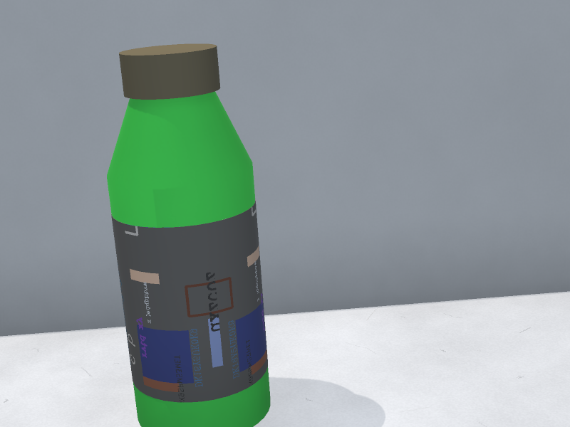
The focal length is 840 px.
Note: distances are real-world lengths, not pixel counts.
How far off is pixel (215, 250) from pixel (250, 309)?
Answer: Straight line: 2.6 centimetres.
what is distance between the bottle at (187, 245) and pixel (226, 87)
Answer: That's roughly 11.4 centimetres.
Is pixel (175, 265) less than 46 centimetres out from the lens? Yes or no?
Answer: yes
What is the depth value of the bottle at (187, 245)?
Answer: Its depth is about 25.3 centimetres.
